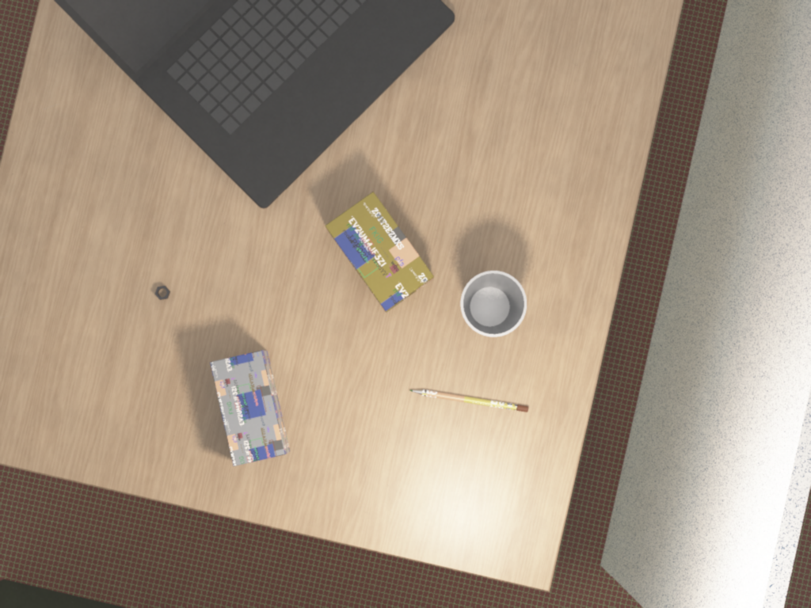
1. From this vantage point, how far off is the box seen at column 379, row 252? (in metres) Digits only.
1.98
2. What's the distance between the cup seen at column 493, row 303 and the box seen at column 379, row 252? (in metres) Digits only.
0.16
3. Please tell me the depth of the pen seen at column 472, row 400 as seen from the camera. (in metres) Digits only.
2.04
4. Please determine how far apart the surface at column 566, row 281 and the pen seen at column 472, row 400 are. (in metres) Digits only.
0.19
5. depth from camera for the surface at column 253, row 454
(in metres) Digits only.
1.96
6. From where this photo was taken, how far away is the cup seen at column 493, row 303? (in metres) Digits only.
2.04
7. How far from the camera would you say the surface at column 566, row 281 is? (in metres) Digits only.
2.05
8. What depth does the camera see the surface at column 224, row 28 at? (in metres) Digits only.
2.05
